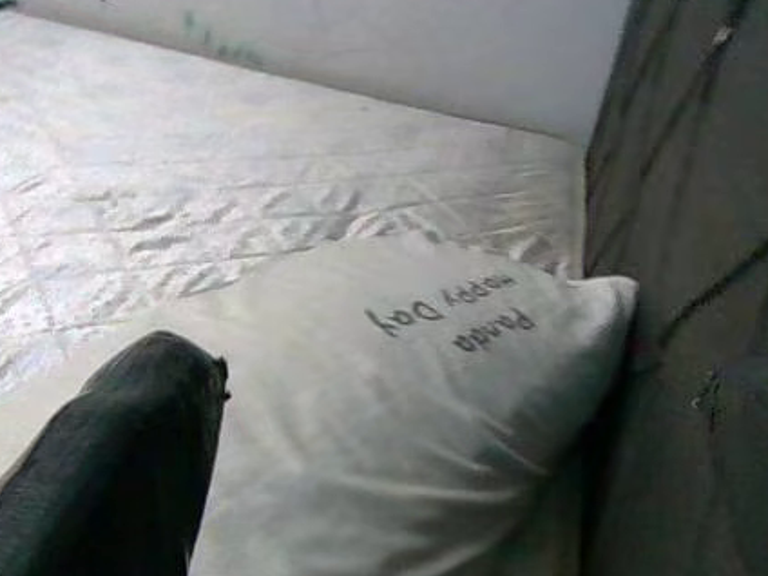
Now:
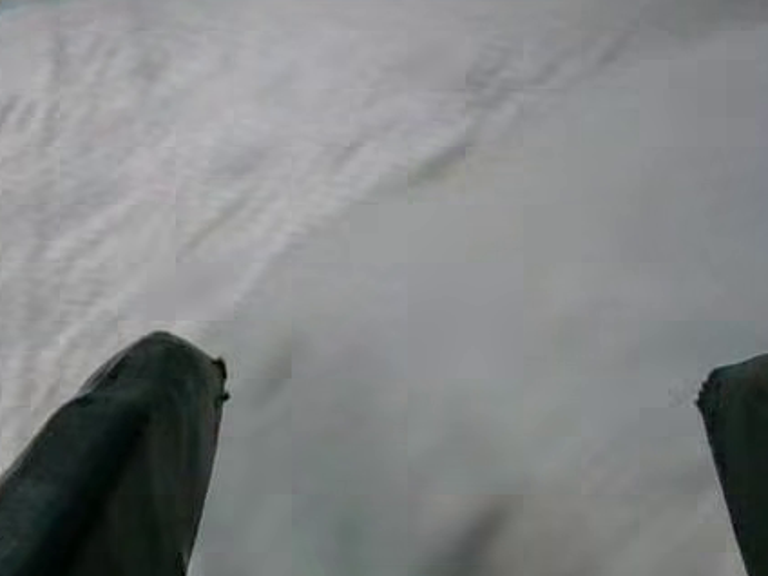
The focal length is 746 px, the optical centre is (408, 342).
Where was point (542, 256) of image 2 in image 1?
out of view
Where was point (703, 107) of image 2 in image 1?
hidden
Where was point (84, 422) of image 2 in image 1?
on the gripper
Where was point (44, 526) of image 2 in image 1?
on the gripper
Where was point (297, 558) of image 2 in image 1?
out of view
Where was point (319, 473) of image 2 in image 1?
out of view
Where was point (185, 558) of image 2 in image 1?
on the gripper
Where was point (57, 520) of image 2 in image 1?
on the gripper
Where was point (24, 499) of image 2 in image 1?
on the gripper
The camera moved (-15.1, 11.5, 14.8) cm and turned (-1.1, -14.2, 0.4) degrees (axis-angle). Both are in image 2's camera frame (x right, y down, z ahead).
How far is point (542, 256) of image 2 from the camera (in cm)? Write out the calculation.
Match in image 1: out of view, so can't triangulate
Depth: about 22.3 cm
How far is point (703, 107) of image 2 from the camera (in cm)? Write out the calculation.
Match in image 1: hidden, so can't triangulate
Depth: about 27.1 cm
